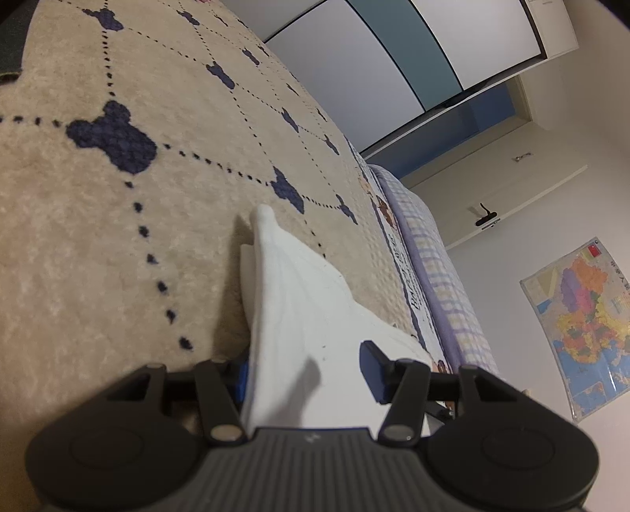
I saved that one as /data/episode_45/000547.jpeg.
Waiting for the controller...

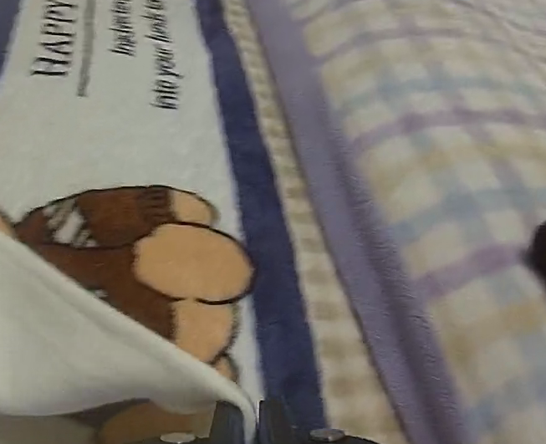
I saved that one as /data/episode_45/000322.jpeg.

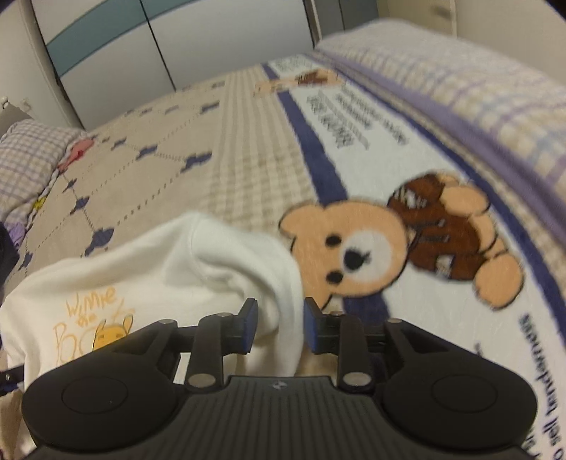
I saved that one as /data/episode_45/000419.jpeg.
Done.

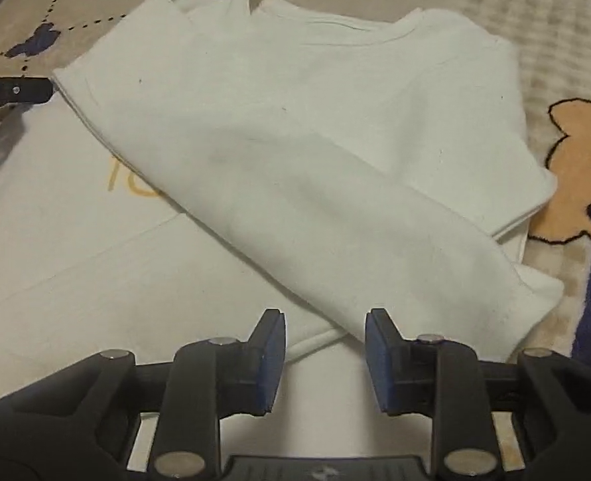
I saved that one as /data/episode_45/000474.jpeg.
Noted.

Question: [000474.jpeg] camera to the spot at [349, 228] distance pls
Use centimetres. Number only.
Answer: 21

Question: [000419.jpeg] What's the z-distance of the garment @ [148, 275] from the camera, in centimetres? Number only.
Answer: 20

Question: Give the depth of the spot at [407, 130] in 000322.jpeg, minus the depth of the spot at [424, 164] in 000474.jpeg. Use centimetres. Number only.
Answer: 11

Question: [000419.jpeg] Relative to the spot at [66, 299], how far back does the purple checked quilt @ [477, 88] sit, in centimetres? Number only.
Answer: 8

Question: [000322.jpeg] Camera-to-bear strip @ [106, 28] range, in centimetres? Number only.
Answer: 46

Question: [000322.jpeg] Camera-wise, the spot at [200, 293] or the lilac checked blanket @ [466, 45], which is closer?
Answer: spot at [200, 293]

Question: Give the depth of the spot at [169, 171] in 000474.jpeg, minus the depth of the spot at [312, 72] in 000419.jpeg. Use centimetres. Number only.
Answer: -40

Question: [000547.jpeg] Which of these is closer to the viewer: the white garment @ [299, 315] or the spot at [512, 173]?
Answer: white garment @ [299, 315]

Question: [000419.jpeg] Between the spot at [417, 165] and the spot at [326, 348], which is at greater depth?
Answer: spot at [417, 165]

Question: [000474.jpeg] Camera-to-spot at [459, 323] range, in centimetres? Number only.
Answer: 17

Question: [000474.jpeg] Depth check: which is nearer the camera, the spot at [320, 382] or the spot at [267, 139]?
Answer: spot at [320, 382]

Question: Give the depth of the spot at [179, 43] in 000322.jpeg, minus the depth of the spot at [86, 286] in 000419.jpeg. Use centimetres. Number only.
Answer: 27

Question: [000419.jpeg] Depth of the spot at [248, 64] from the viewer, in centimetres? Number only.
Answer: 128

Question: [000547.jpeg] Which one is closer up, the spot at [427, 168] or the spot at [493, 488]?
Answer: spot at [493, 488]

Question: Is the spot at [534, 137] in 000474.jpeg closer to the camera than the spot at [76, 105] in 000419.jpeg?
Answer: Yes.

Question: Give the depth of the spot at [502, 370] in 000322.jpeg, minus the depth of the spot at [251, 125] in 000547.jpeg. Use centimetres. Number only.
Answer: -8

